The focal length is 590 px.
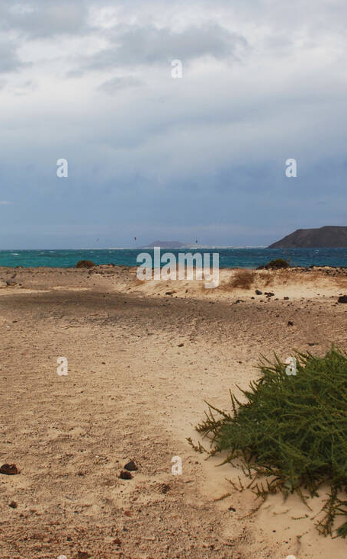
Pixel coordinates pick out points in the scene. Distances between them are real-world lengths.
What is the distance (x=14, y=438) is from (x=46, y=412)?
34.8 inches

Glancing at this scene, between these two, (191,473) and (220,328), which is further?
(220,328)

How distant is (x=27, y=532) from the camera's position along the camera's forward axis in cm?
419

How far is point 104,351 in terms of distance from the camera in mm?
10503

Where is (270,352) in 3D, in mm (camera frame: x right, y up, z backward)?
(1711, -1305, -10292)

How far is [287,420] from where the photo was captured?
5.08 metres

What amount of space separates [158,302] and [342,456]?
12451 mm

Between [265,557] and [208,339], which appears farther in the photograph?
[208,339]

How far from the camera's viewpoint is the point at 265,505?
4.67m

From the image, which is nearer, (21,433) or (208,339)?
(21,433)

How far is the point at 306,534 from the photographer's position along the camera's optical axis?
4.22 meters

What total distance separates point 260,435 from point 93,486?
1.54m

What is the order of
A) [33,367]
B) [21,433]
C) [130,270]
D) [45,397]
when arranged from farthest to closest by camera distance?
1. [130,270]
2. [33,367]
3. [45,397]
4. [21,433]

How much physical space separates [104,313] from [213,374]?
20.0ft

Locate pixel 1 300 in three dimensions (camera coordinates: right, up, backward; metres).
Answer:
(-4.80, -0.60, -16.36)

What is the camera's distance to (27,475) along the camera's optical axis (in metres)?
5.22

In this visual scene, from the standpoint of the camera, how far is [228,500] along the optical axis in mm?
4879

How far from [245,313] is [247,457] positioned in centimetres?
883

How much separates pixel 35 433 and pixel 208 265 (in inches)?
668

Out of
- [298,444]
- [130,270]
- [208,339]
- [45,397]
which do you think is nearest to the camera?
[298,444]

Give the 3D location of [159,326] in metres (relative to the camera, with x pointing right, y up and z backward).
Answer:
(-0.30, -1.06, -12.88)

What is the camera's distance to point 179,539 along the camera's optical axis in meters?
4.24

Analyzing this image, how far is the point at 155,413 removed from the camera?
23.2 ft
